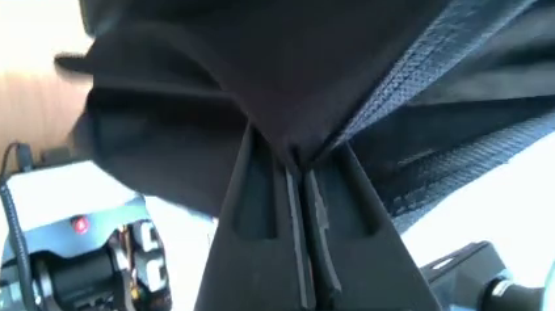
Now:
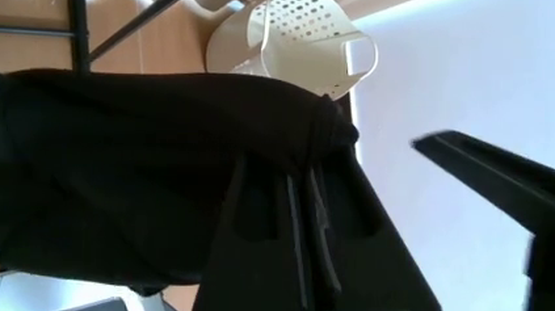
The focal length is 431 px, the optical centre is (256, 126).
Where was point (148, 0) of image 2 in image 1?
out of view
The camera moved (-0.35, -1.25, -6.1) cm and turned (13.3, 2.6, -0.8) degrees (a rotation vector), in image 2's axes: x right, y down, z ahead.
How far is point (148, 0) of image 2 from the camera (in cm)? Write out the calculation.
Same point in image 1: out of view, so can't triangulate
Depth ≈ 133.1 cm
